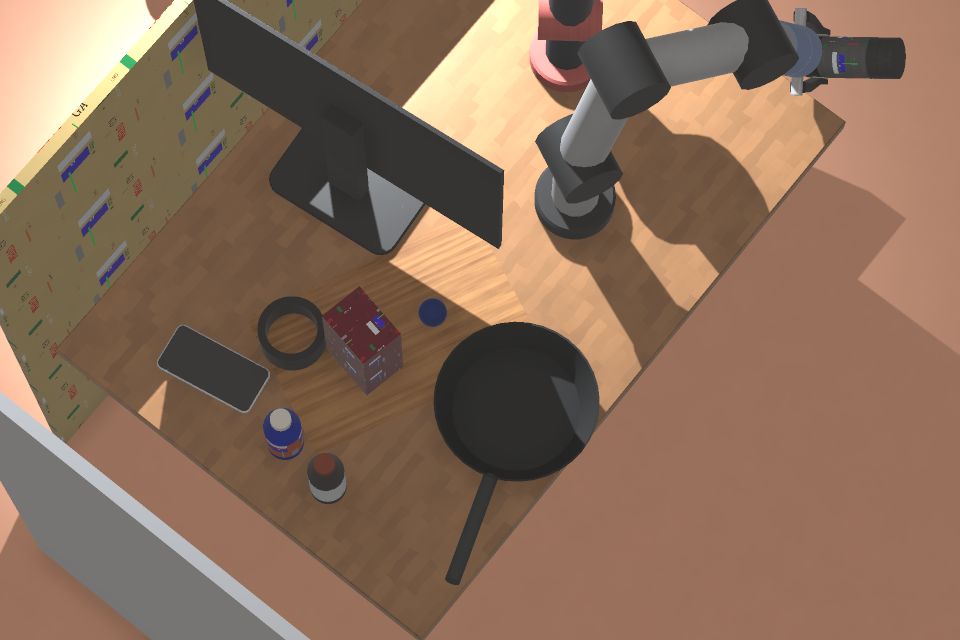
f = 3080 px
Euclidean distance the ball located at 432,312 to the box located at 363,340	17 cm.
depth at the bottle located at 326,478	434 cm.
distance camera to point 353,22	467 cm.
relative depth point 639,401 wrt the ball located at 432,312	78 cm.
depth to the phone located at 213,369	450 cm.
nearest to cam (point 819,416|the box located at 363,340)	The box located at 363,340.
